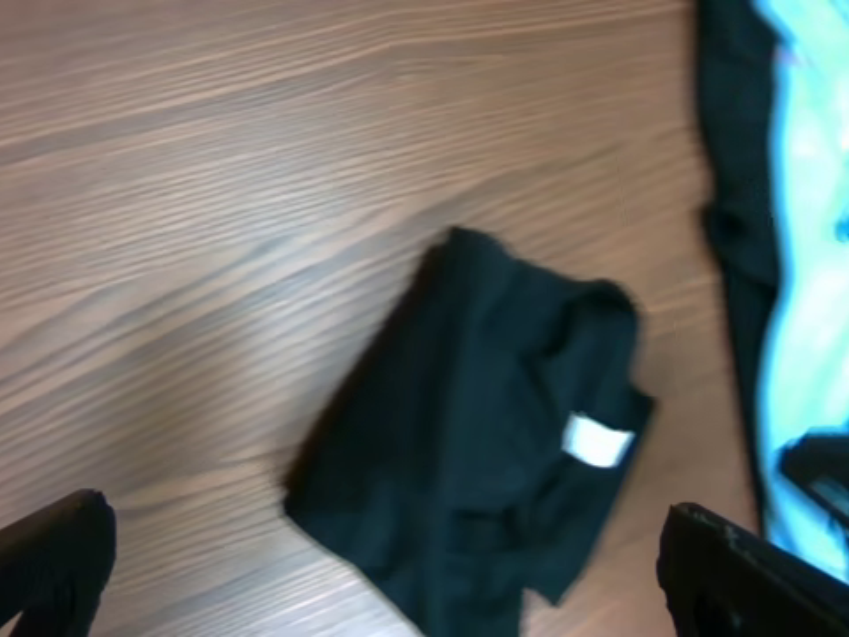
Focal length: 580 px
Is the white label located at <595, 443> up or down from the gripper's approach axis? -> down
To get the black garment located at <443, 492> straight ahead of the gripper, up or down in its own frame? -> down
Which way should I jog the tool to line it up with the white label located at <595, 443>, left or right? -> right
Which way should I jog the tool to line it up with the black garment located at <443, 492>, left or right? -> right
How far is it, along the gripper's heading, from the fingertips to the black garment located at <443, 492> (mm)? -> 156
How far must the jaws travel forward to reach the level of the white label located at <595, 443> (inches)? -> 8.3
